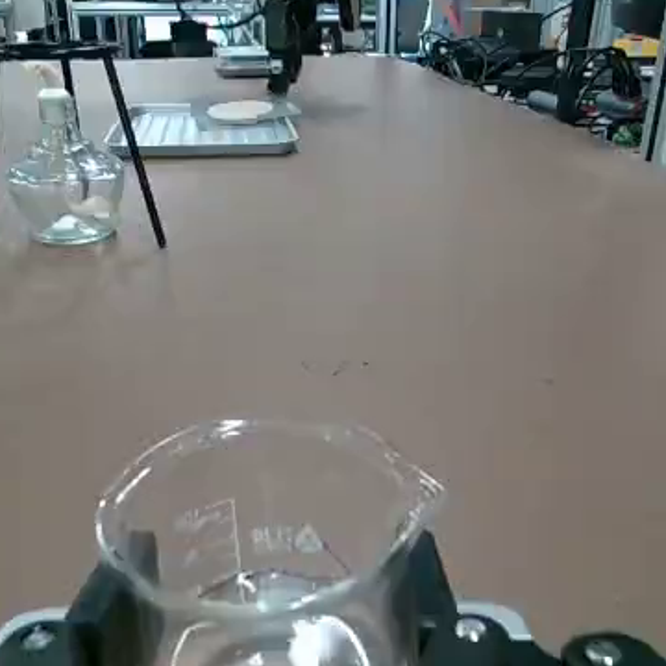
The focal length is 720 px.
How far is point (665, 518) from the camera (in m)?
0.237
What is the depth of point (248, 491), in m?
0.175
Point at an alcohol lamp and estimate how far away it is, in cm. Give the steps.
Position in the image: (65, 176)
Opposite edges: (65, 89), (65, 245)
Span in pixels = 245 − 89 = 156 px
Physical span ≈ 10.1 cm
Distance from the camera = focal length × physical span / span in pixels = 720 × 10.1 / 156 = 46.6 cm
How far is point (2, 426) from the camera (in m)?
0.283
